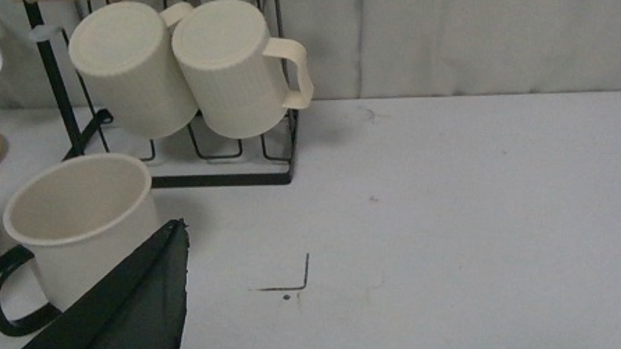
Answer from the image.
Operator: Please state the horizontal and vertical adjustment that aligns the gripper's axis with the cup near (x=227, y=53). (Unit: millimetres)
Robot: 100 mm to the left, 112 mm down
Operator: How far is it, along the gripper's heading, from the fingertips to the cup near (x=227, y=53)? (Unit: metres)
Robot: About 0.31 m
